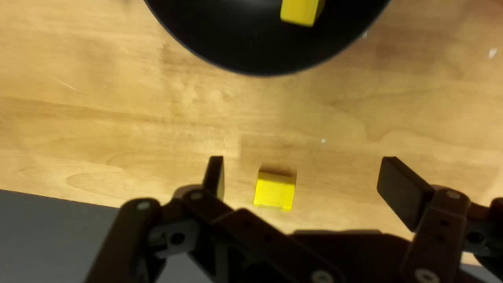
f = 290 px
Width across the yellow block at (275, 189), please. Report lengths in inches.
1.6 inches
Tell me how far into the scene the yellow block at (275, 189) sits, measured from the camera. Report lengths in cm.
30.4 centimetres
